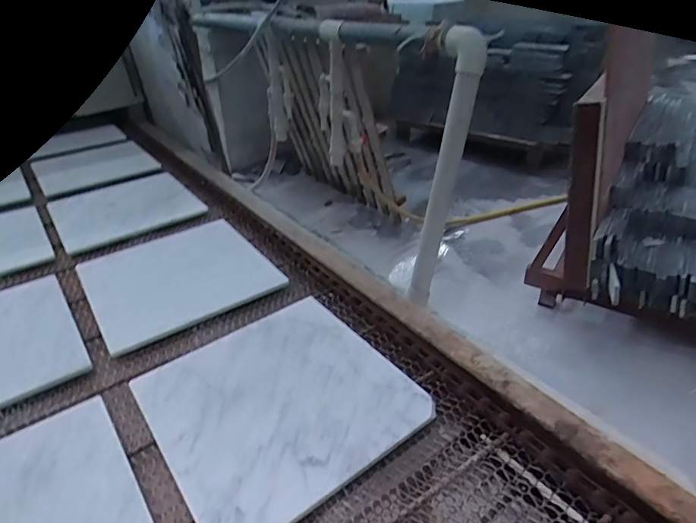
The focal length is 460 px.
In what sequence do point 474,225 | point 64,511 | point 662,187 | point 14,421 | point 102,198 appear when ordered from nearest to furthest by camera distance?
point 64,511
point 14,421
point 102,198
point 662,187
point 474,225

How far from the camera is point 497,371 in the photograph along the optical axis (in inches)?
25.26

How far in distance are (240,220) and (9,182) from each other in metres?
0.720

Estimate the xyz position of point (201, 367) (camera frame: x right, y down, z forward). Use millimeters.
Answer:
(-206, 149, 654)

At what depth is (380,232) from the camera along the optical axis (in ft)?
7.817

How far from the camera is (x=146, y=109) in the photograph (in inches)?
66.50

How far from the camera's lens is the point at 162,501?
0.511 m

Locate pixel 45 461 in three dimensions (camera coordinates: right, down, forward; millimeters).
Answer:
(-348, 229, 534)

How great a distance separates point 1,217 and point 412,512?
1.111m

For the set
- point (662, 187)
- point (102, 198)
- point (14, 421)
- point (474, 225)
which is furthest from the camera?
point (474, 225)

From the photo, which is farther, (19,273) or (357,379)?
(19,273)

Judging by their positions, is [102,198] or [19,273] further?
[102,198]

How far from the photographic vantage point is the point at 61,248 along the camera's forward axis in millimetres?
958

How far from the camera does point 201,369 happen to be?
0.652m

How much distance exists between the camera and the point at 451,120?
1523 mm

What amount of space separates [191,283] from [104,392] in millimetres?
236

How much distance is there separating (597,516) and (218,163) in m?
1.160

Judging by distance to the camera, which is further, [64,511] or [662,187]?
[662,187]

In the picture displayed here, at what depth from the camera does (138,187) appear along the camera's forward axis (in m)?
1.178

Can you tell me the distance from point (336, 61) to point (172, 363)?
158.1 cm

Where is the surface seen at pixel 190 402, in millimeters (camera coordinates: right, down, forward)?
(-206, 184, 607)

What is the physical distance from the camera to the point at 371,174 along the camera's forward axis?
234.2 cm

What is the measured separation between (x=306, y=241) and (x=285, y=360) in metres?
0.342
